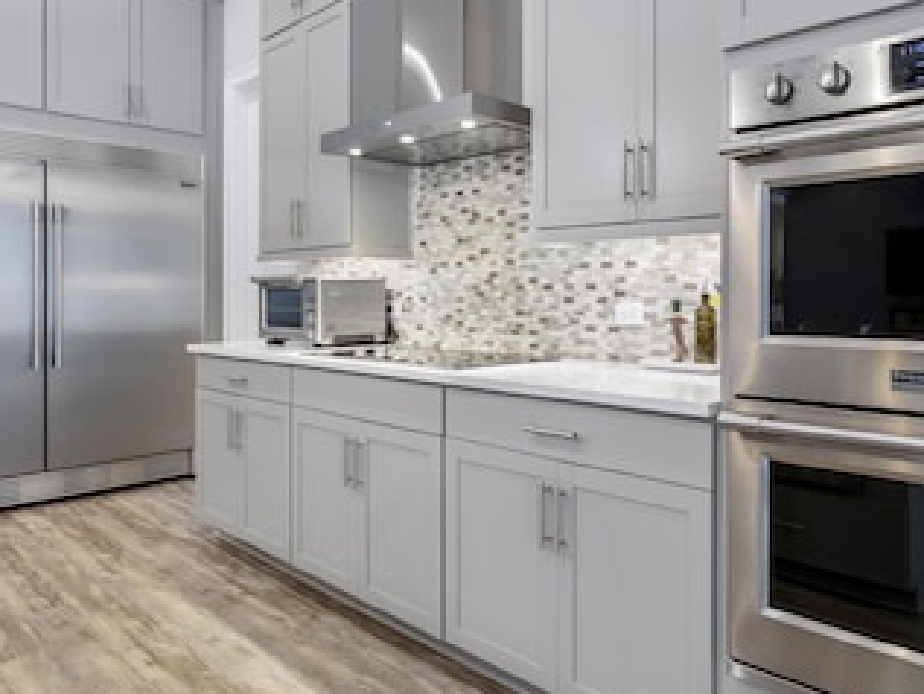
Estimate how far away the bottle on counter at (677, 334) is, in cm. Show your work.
Endpoints: (675, 298), (681, 363)
Actual span ≈ 20.6 cm
Span in pixels = √((681 − 675)² + (363 − 298)²) = 65 px
Focal length ≈ 810 px
Depth = focal length × actual span ÷ span in pixels = 810 × 20.6 ÷ 65 = 256.7 cm
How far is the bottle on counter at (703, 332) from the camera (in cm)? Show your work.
Endpoints: (705, 291), (704, 364)
Actual span ≈ 22.4 cm
Span in pixels = √((705 − 704)² + (364 − 291)²) = 73 px
Depth = focal length × actual span ÷ span in pixels = 810 × 22.4 ÷ 73 = 248.5 cm
